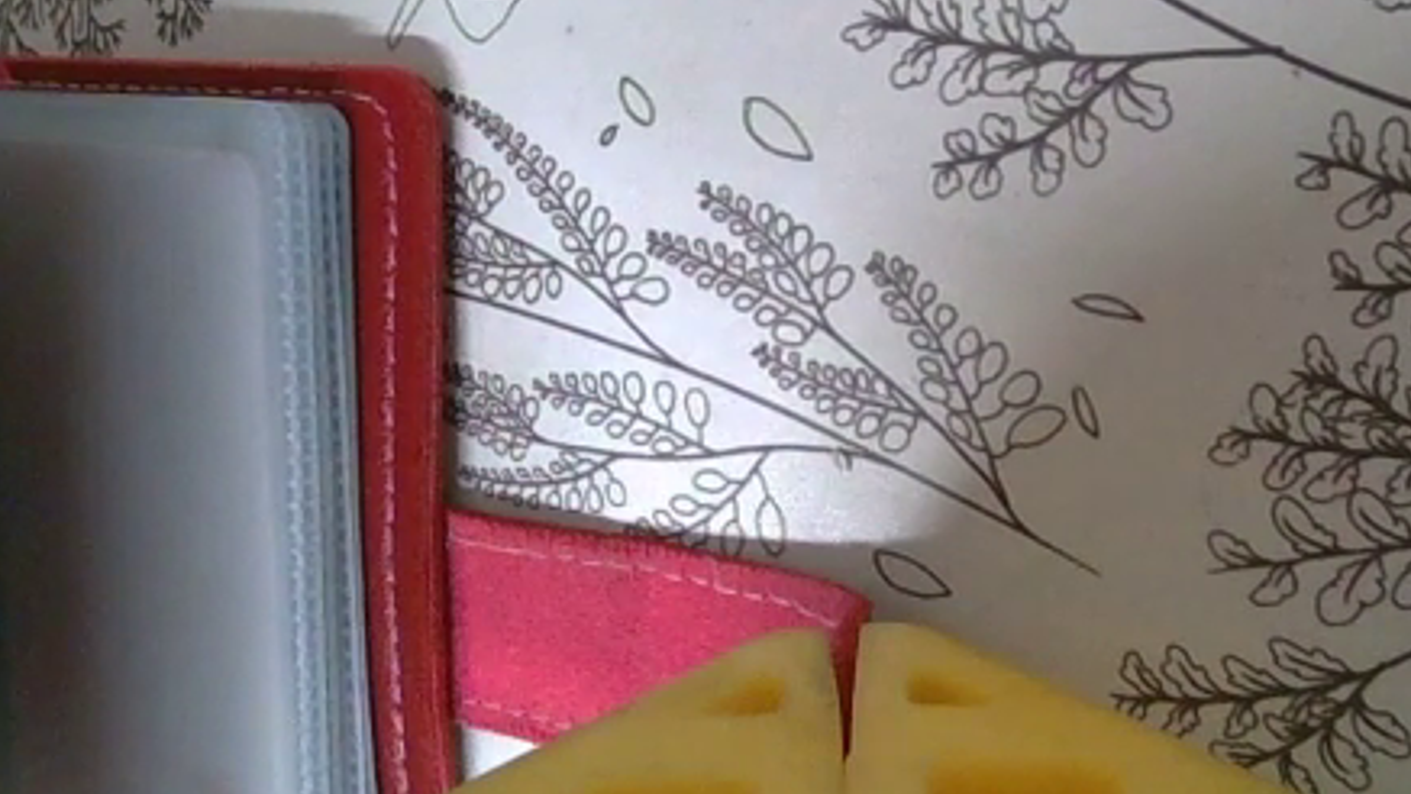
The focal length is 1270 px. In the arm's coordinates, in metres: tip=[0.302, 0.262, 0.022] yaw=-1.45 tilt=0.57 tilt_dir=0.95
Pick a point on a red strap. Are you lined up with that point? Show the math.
Red strap: pixel (631, 618)
Spot straight below the gripper: (888, 647)
Error right in the picture ≈ -0.023 m
Error up in the picture ≈ 0.000 m
Picture right, in the arm's axes = (cos(yaw), sin(yaw)) = (cos(-1.45), sin(-1.45)) = (0.121, -0.993)
Picture up, in the arm's axes = (-sin(yaw), cos(yaw)) = (0.993, 0.121)
Move = error right * picture right + error up * picture up = -0.023 * (0.121, -0.993) + 0.000 * (0.993, 0.121) = (-0.003, 0.023) m
Target = tip + move = (0.302, 0.262) + (-0.003, 0.023) = (0.299, 0.285) m
Length of the move = sqrt((-0.003)^2 + 0.023^2) = 0.023 m
Lined up (within 0.02 m)? 0.023 >= 0.02, so no
